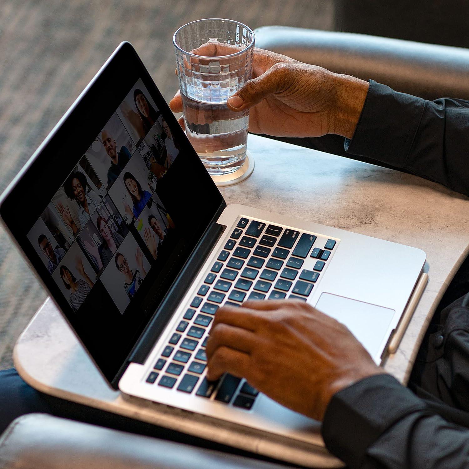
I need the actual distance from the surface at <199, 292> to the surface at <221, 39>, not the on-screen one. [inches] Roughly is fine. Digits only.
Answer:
13
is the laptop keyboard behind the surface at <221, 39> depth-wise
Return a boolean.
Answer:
false
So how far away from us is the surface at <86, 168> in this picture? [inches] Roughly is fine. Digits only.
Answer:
34
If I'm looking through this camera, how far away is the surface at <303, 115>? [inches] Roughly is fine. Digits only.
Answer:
44
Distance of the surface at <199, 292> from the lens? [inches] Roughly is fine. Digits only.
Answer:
37
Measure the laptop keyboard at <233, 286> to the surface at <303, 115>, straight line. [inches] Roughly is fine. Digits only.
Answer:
11
